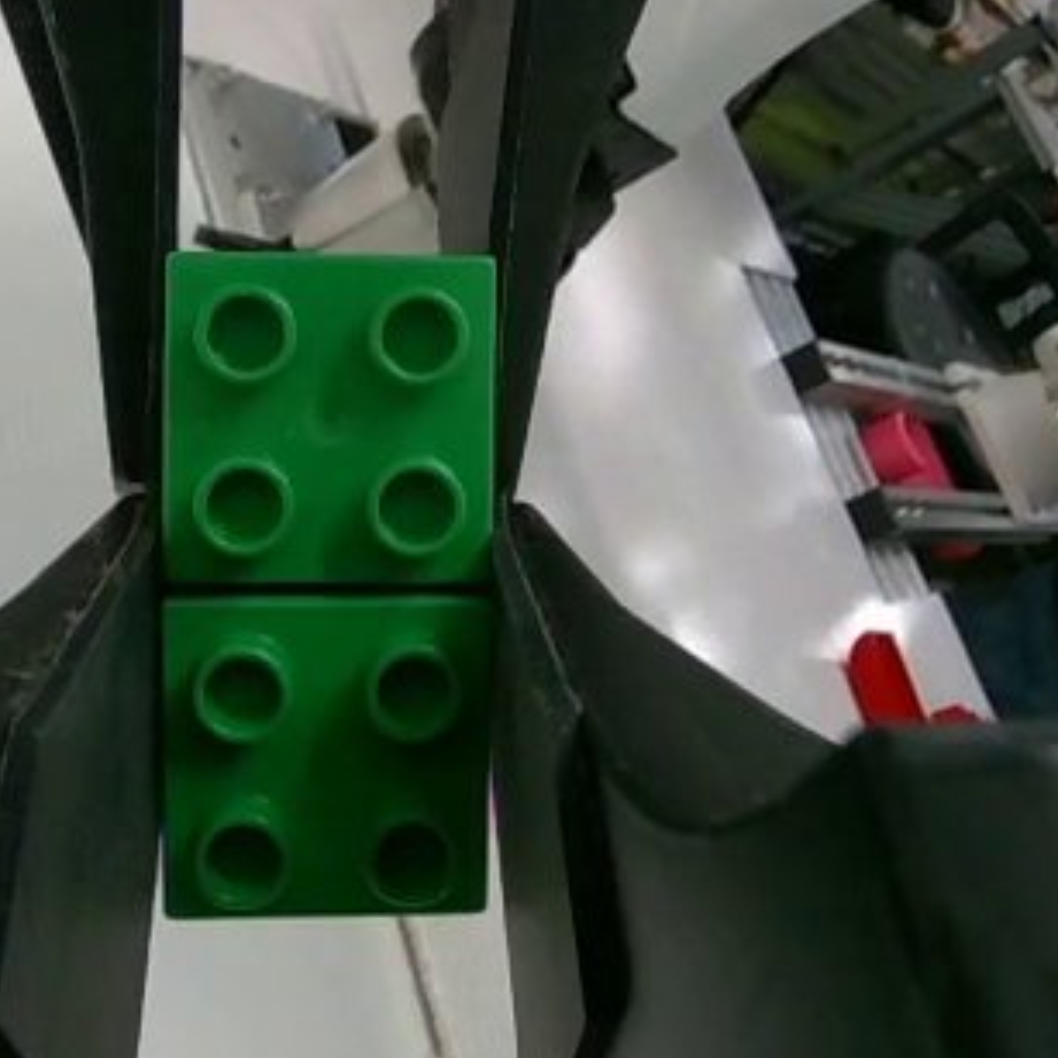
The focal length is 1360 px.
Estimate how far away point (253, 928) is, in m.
0.39
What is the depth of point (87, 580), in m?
0.12
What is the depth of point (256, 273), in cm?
13.0
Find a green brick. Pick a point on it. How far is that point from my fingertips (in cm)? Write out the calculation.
Where the fingertips would meet: at (331, 528), depth ≈ 14.9 cm
Green brick: at (322, 718), depth ≈ 12.9 cm
Ahead = object depth - fingertip depth = 12.9 - 14.9 = -2.0 cm
Right of the fingertips ≈ 0.0 cm
Down from the fingertips ≈ 1.6 cm
Total distance = sqrt(ahead^2 + right^2 + down^2) = sqrt((-2.0)^2 + 0.0^2 + 1.6^2) = 2.6 cm
